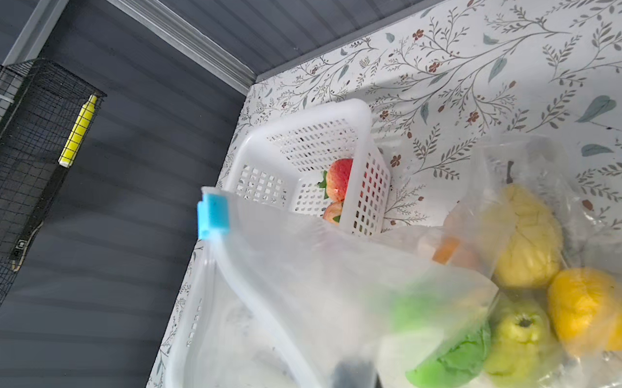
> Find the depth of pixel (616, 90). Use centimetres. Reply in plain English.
The z-distance from the camera to pixel (616, 90) is 25.8 cm.
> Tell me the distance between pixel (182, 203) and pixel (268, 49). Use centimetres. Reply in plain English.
The distance of pixel (182, 203) from pixel (268, 49) is about 38.8 cm.
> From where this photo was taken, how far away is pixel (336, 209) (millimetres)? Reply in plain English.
From the viewpoint of this photo, pixel (336, 209) is 392 mm away.
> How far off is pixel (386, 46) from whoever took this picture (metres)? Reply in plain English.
The distance from the camera to pixel (386, 46) is 0.518 m.
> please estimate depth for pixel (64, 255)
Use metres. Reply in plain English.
The camera sees pixel (64, 255) at a depth of 0.681 m.
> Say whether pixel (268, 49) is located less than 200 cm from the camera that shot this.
yes
